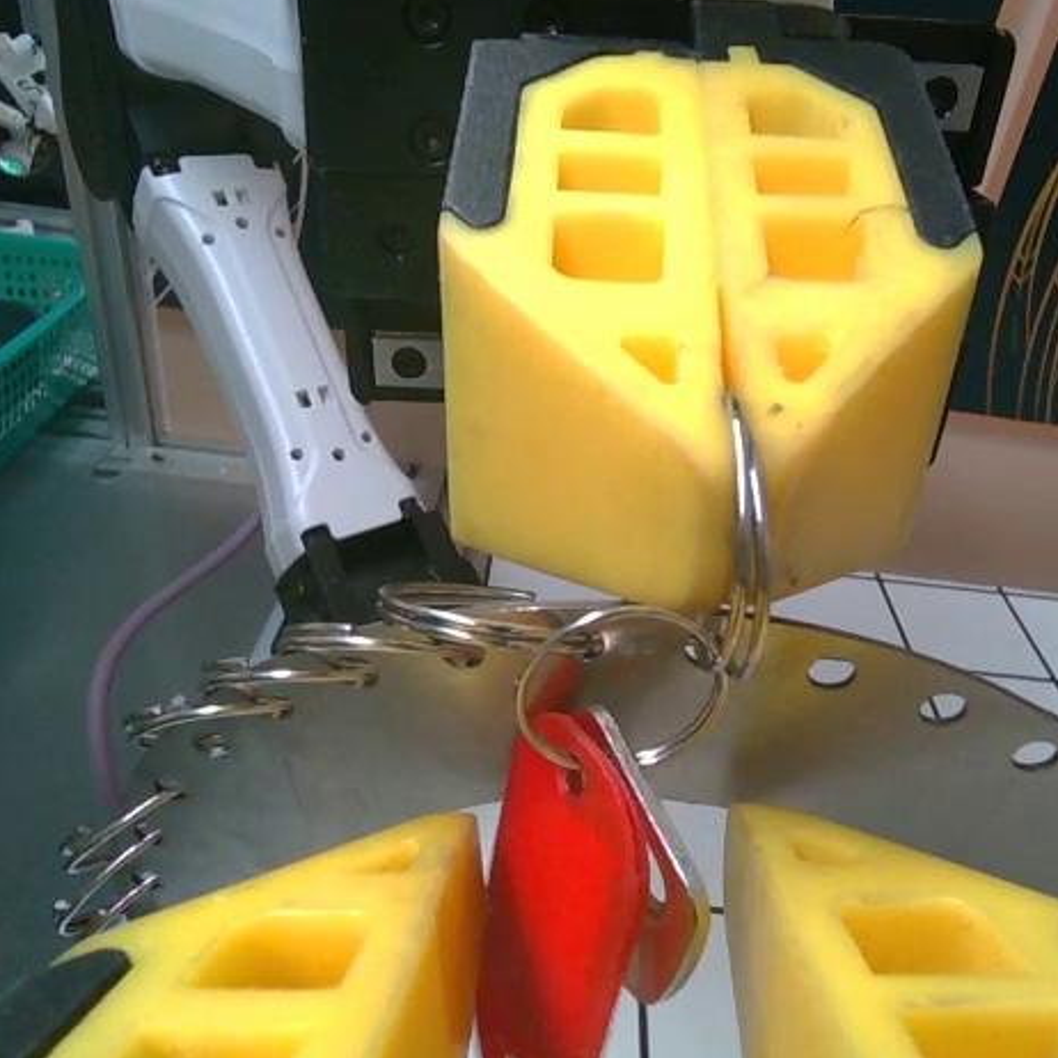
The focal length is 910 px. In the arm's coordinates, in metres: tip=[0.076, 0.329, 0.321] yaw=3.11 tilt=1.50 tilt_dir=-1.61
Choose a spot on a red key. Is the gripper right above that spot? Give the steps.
Red key: pixel (566, 891)
Where the gripper would land: (603, 856)
Error right in the picture ≈ -0.004 m
Error up in the picture ≈ -0.008 m
Picture right, in the arm's axes = (cos(yaw), sin(yaw)) = (cos(3.11), sin(3.11)) = (-1.000, 0.032)
Picture up, in the arm's axes = (-sin(yaw), cos(yaw)) = (-0.032, -1.000)
Move = error right × picture right + error up × picture up = -0.004 × (-1.000, 0.032) + (-0.008) × (-0.032, -1.000) = (0.004, 0.008) m
New position = tip + move = (0.076, 0.329) + (0.004, 0.008) = (0.080, 0.337) m
Distance to move = √(0.004² + 0.008²) = 0.009 m
Lined up (within 0.02 m)? 0.009 < 0.02, so yes
